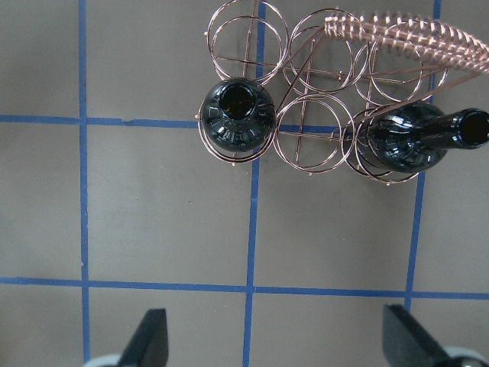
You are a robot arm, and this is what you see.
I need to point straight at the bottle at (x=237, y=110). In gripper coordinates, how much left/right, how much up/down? The alignment correction needed for the bottle at (x=237, y=110) in gripper coordinates is 2 cm to the left and 10 cm up.
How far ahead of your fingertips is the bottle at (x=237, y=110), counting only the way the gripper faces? The remaining forward travel before the fingers are even with the bottle at (x=237, y=110) is 9 cm.
